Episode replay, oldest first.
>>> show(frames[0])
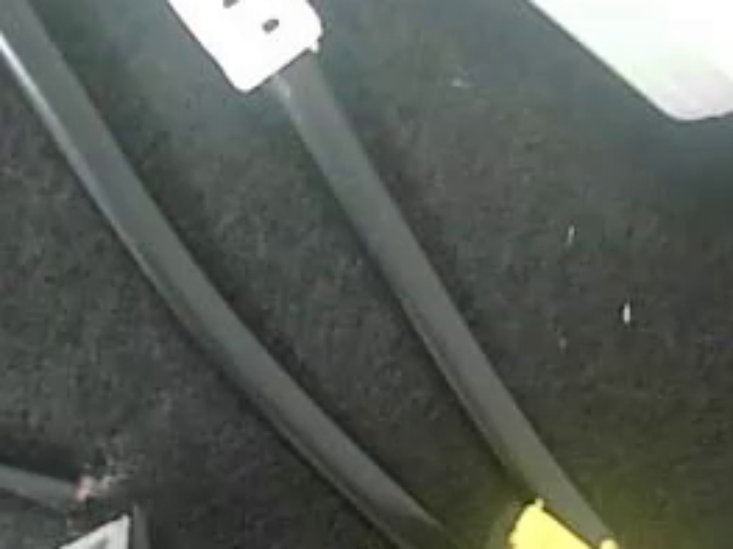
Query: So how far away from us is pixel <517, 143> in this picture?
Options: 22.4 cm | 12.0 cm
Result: 12.0 cm
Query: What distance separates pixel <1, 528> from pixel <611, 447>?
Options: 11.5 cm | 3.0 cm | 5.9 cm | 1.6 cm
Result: 5.9 cm
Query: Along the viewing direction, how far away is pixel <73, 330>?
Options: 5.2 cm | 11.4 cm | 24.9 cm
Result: 11.4 cm
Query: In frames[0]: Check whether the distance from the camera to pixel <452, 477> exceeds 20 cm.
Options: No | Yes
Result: No
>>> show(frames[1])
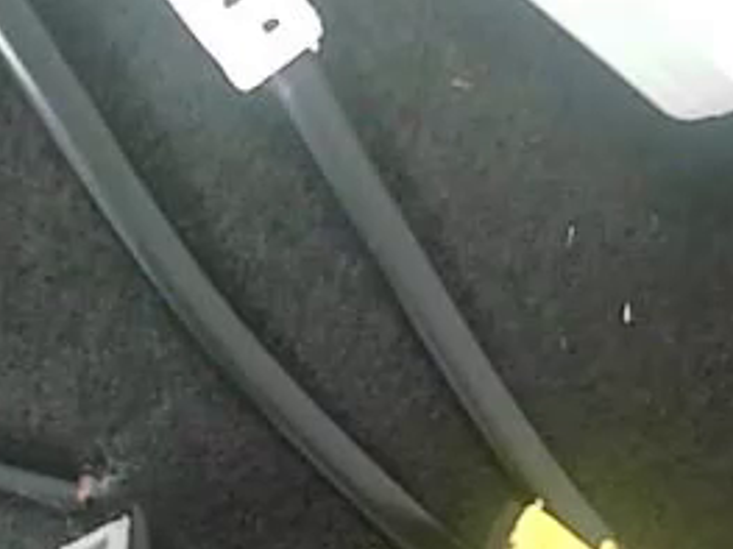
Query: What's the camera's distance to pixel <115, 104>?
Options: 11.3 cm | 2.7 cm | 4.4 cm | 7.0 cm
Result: 11.3 cm
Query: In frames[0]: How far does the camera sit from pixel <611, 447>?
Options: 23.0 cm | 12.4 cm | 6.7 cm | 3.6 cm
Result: 12.4 cm
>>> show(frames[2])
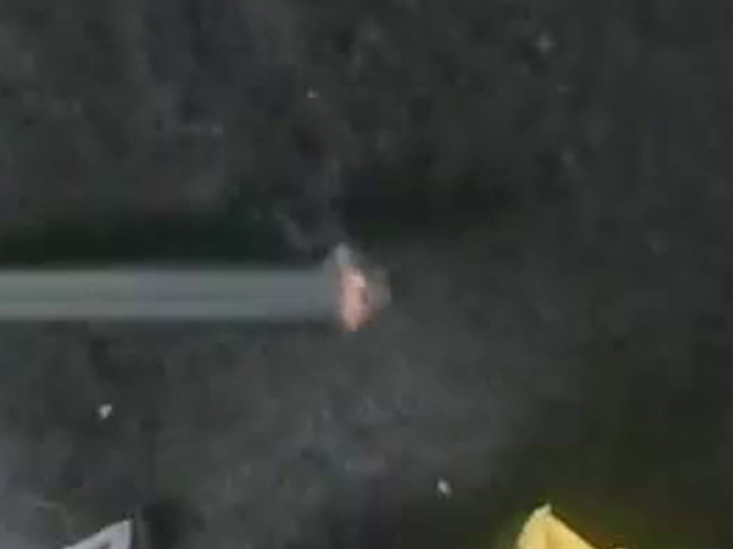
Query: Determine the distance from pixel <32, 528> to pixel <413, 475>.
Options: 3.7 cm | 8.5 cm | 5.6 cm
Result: 3.7 cm
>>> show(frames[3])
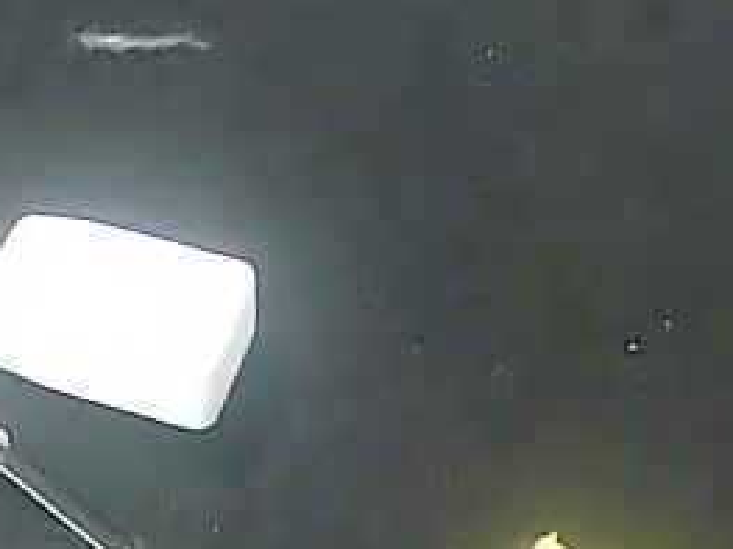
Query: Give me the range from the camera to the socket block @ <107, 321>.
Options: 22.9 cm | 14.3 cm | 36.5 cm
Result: 22.9 cm
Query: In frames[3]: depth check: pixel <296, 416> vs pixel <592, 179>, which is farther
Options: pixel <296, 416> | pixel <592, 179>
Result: pixel <592, 179>
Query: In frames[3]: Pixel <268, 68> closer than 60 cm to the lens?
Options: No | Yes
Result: Yes
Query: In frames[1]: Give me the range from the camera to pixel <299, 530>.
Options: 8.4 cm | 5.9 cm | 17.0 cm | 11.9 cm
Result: 11.9 cm
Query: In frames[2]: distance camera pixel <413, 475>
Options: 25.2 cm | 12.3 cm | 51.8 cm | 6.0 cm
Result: 12.3 cm
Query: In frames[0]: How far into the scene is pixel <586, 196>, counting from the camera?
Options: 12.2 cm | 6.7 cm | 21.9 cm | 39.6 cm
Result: 12.2 cm
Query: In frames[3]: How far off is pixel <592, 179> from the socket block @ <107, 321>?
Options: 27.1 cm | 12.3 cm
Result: 12.3 cm
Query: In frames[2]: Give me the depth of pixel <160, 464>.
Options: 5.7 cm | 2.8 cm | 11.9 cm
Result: 11.9 cm
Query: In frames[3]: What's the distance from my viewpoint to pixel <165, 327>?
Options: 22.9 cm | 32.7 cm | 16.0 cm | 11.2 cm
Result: 22.9 cm
